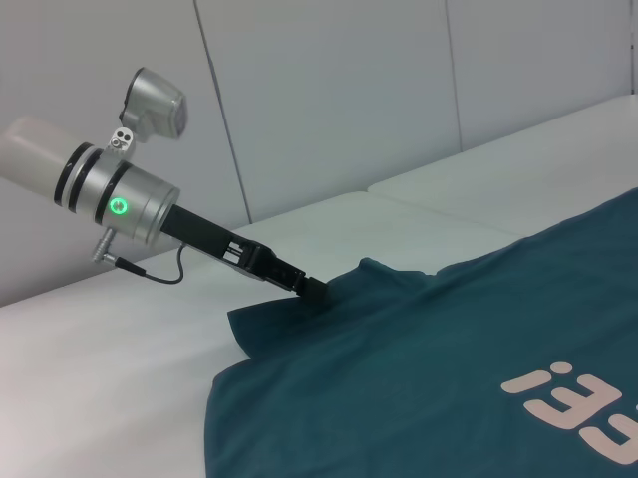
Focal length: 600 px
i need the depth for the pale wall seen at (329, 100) That's 90.4 centimetres.
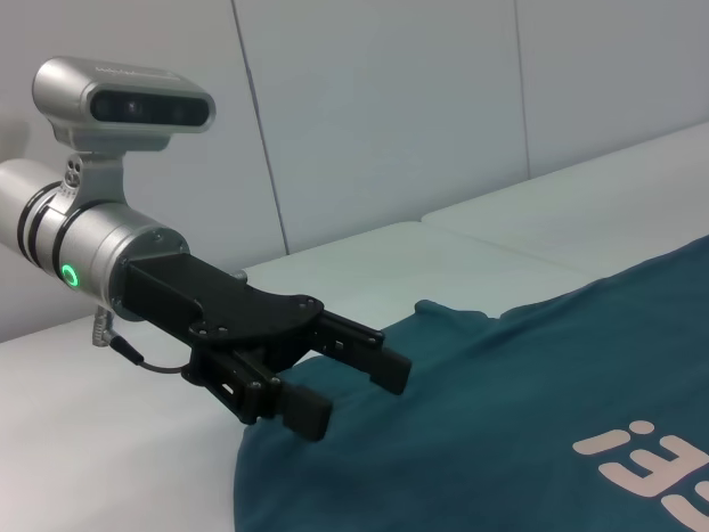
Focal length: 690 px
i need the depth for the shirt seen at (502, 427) That's 43.2 centimetres.
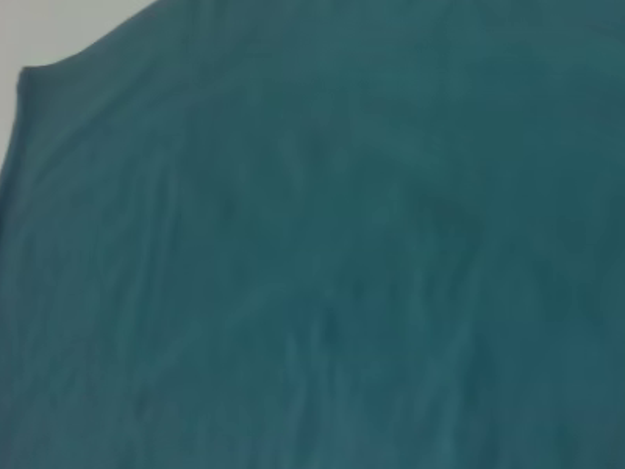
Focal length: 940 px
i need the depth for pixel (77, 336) That's 50.6 centimetres.
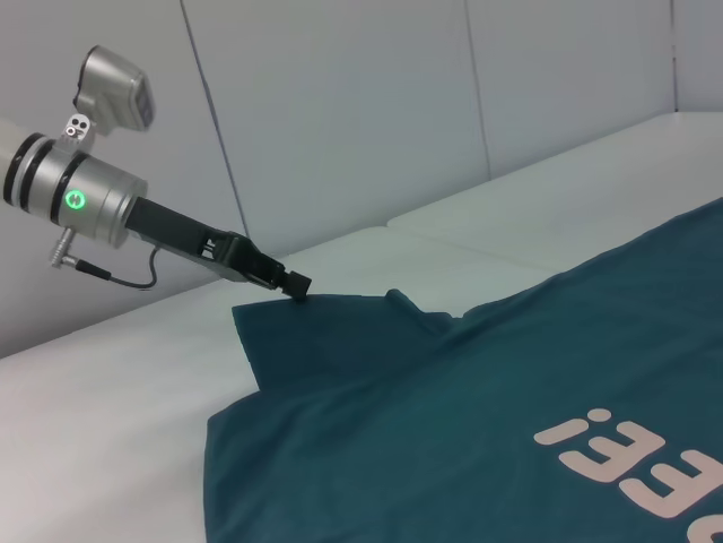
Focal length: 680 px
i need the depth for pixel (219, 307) That's 76.5 centimetres.
